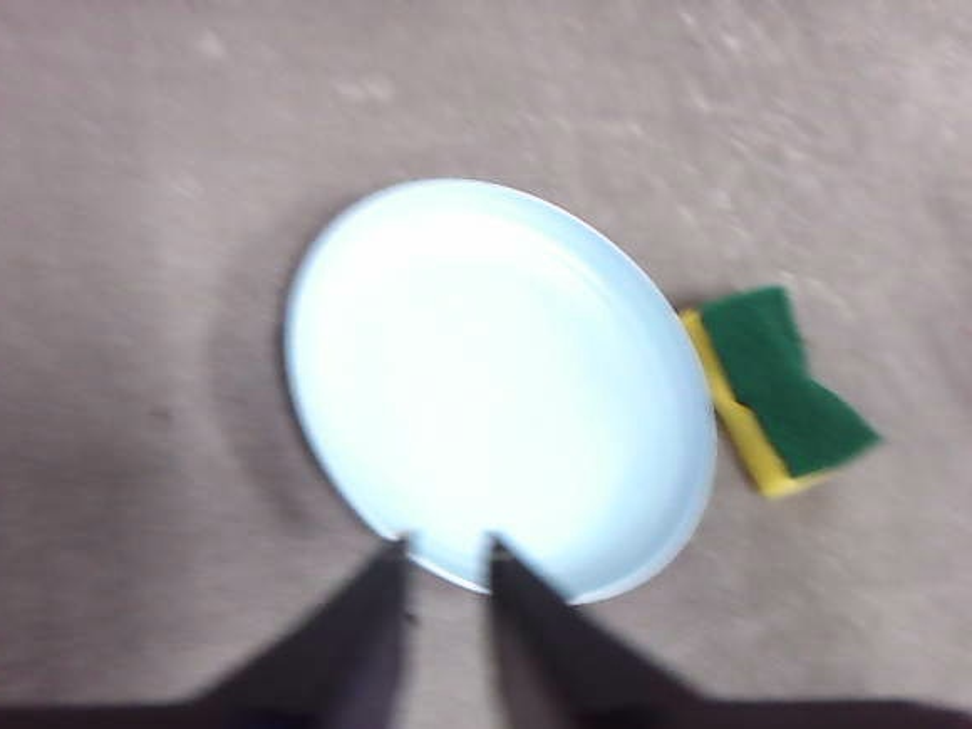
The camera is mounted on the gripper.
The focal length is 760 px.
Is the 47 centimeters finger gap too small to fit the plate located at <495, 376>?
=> No.
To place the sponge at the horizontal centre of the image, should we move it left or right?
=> Left.
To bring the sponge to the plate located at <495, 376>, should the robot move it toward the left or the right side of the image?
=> Left.
